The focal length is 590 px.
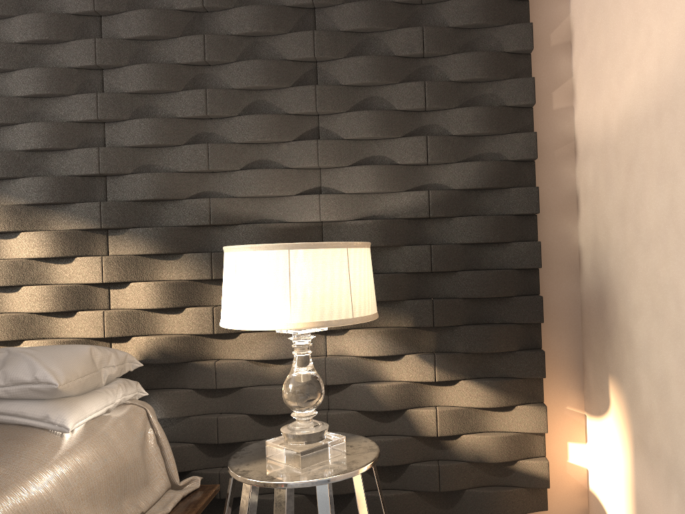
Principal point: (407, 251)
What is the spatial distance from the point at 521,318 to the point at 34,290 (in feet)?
5.84

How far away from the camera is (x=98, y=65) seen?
216 centimetres

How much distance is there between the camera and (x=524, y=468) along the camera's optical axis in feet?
7.04

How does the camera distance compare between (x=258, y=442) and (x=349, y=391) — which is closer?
(x=258, y=442)

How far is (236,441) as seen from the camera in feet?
7.04

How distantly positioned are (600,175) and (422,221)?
0.64 m

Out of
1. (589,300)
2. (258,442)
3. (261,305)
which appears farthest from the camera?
(589,300)

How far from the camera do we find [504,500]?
2129mm

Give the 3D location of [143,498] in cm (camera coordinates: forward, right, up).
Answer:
(184, -83, -78)

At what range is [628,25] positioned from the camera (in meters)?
1.63

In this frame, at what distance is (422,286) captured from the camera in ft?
7.14

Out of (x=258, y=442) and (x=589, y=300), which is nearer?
(x=258, y=442)

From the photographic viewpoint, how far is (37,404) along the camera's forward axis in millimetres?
1703

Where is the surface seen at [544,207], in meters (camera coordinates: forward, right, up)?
(2.23, 0.52, 0.17)

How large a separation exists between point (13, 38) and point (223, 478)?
1.79m

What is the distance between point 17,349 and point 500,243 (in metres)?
1.62

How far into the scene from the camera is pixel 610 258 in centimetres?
186

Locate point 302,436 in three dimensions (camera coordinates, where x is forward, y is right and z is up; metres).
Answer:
(1.69, -0.30, -0.53)

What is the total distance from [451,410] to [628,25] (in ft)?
4.55

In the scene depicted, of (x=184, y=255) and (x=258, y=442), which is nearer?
(x=258, y=442)

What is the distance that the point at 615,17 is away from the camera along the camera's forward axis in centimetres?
173

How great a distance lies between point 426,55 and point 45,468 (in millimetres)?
1746

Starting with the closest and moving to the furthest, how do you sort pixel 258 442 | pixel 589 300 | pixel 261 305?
pixel 261 305 → pixel 258 442 → pixel 589 300
